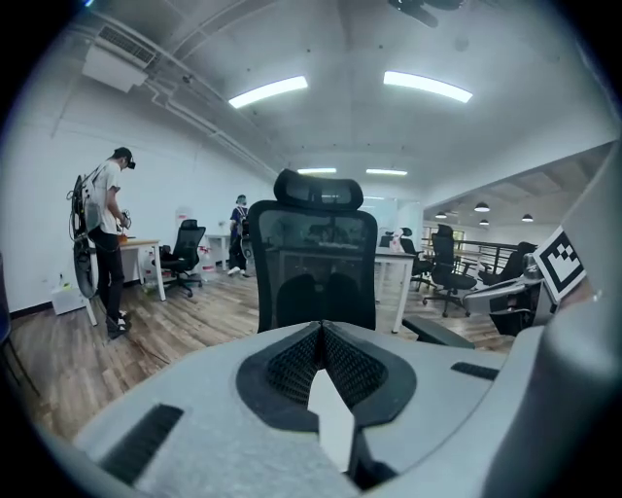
Which sits in front relative to the camera, pixel (404, 215) or pixel (383, 149)? Answer in a sentence.
Pixel (383, 149) is closer to the camera.

Which sits in front relative to the camera, pixel (355, 311) or pixel (183, 255)? Answer in a sentence.
Pixel (355, 311) is closer to the camera.

Which sits in front relative to the camera, pixel (206, 294) or pixel (386, 232)? Answer in a sentence.
Pixel (206, 294) is closer to the camera.

Tell me how far it is between pixel (259, 118) and pixel (383, 149). Answer in a sentence.
I get 3.53 metres.

Next, the distance between pixel (183, 255) and pixel (386, 232). Tell me briefly.
About 5.20 metres apart.

Determine whether pixel (259, 118) is located at a distance greater than 2 metres from the camera.
Yes

Estimate the real-world distance between pixel (355, 311) and pixel (404, 215). Tell me briefly.
~5.31 metres

